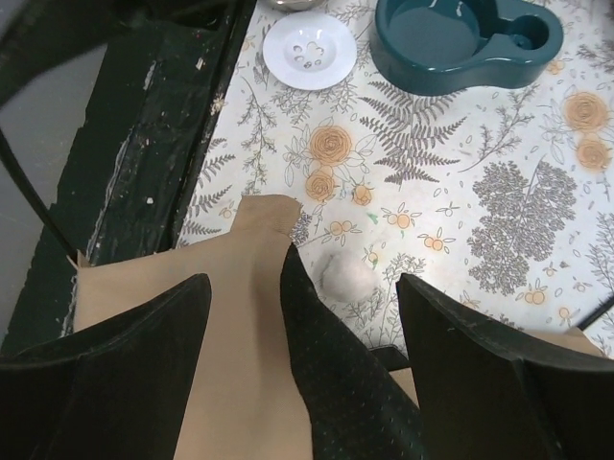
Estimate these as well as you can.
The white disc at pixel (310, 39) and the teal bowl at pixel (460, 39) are 14 centimeters apart.
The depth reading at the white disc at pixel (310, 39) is 37 centimeters.
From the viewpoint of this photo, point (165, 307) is 10 centimeters away.
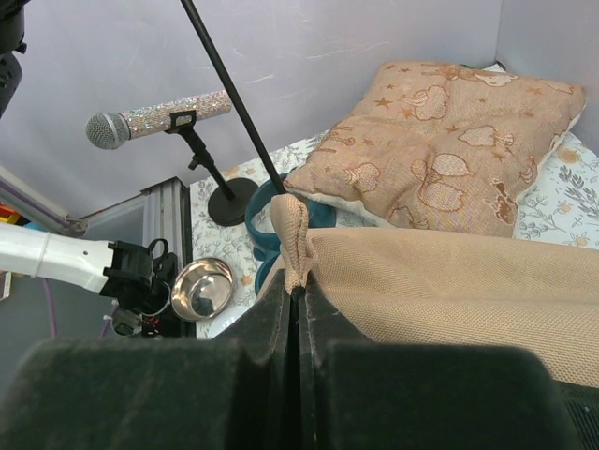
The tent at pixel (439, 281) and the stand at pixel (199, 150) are 52 centimeters apart.
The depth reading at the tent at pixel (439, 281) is 19 centimeters.
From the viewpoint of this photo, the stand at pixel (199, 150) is 62 centimeters away.
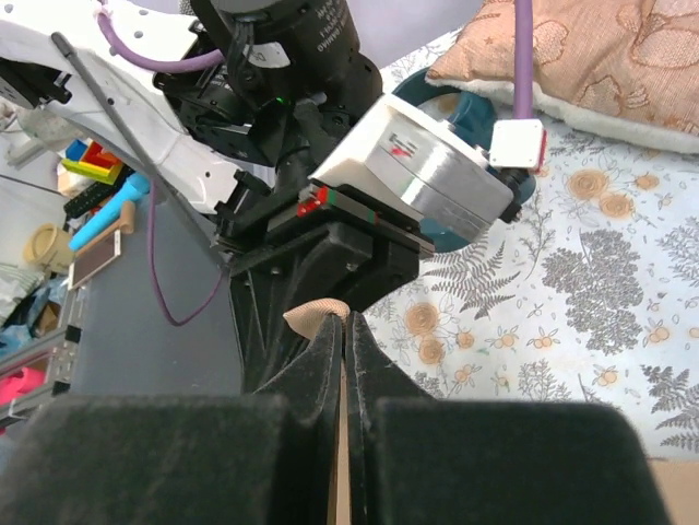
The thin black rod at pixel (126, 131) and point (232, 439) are 48 centimeters apart.
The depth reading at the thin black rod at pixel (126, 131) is 43 centimeters.
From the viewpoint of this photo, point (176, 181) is 49 centimeters away.
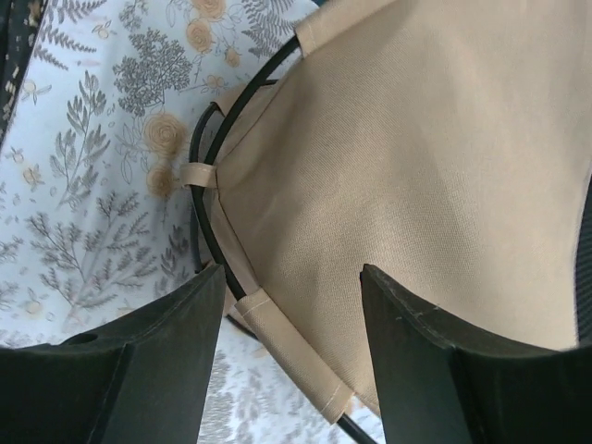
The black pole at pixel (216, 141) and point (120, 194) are 13 centimeters apart.
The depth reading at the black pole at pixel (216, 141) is 22 centimeters.
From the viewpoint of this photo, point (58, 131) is 27 centimeters away.
